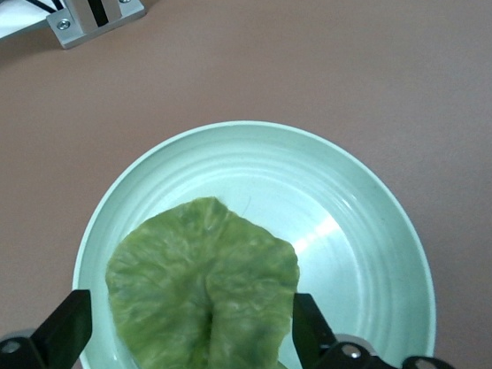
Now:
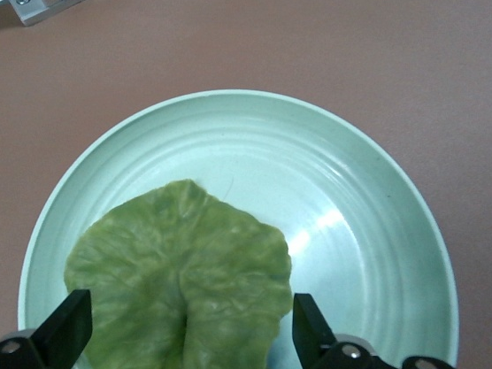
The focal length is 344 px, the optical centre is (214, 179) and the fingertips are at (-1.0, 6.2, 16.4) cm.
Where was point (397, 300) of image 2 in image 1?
[387, 305]
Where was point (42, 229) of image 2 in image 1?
[89, 236]
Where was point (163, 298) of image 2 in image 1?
[191, 298]
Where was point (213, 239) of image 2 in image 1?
[235, 250]
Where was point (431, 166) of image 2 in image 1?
[419, 193]
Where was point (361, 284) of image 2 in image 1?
[357, 291]
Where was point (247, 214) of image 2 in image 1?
[263, 229]
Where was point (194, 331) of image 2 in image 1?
[219, 327]
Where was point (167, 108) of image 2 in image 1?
[196, 135]
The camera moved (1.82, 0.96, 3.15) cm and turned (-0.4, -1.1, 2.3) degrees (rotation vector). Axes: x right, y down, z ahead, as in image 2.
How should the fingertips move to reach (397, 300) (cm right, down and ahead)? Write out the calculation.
Same point in image 1: (387, 305)
Lens distortion: small
Without the rotation = (387, 305) rotated by (0.4, 1.1, -2.3) degrees = (400, 296)
Parallax in y = 296 - 300 = -4 px, too small to triangulate
Depth by eye ≈ 16.3 cm
Right of the camera = (x - centre x) · depth / focal length = (397 - 214) · 16.3 / 344 = 8.7 cm
Down from the camera = (y - centre y) · depth / focal length = (300 - 179) · 16.3 / 344 = 5.7 cm
Offset = (right, down, depth) - fingertips = (8.7, 5.7, 16.3) - (-1.0, 6.2, 16.4) = (9.7, -0.5, -0.1) cm
If I closed now, would that point be between the fingertips? no
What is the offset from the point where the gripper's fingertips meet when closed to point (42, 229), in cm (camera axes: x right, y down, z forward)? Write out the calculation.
Same point in image 1: (89, 236)
Lens distortion: small
Without the rotation = (89, 236) rotated by (0.4, 1.1, -2.3) degrees = (99, 238)
Parallax in x = 99 - 42 = 57 px
Pixels from centre = 99 - 214 = -115 px
Depth = (focal length · move right - pixels from centre · move ahead) / parallax = (344 · 1.82 - (-115) · 3.15) / 57 = (626.08 - (-362.25)) / 57 = 988.33 / 57 = 17.3 cm
Right of the camera = (x - centre x) · depth / focal length = (42 - 214) · 17.3 / 344 = -8.7 cm
Down from the camera = (y - centre y) · depth / focal length = (229 - 179) · 17.3 / 344 = 2.5 cm
Offset = (right, down, depth) - fingertips = (-8.7, 2.5, 17.3) - (-1.0, 6.2, 16.4) = (-7.7, -3.7, 0.9) cm
If I closed now, would that point be between the fingertips? no
